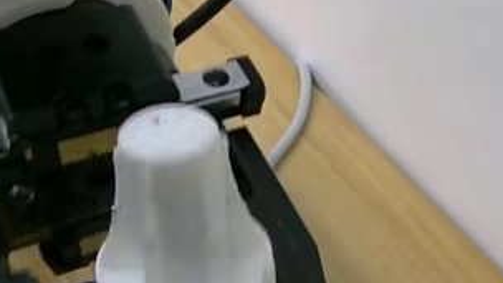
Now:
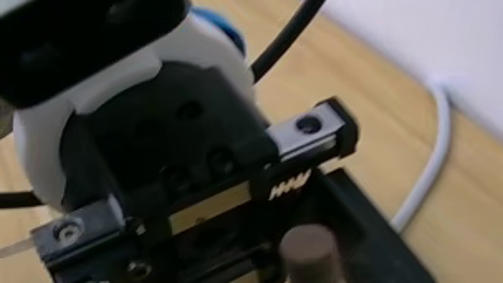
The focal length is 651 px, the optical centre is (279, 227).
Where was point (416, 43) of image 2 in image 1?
[290, 22]
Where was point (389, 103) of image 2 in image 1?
hidden
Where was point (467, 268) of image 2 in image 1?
hidden
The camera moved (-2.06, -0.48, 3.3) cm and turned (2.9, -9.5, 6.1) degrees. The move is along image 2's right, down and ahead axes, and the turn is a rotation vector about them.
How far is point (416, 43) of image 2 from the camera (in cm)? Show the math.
Same point in image 1: (290, 22)
Lens distortion: small
With the camera's turn undone = (290, 22) rotated by (-2.9, 9.5, -6.1) degrees = (378, 49)
Shift in x = 378 - 416 = -38 px
Pixels from centre = 378 - 279 = 99 px
Depth = (focal length * move right - pixels from centre * move ahead) / shift = (651 * (-2.06) - 99 * 3.3) / (-38) = (-1341.06 - 326.7) / (-38) = -1667.76 / (-38) = 43.9 cm
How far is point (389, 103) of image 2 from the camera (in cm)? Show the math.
Same point in image 1: hidden, so can't triangulate
Depth ≈ 43.8 cm
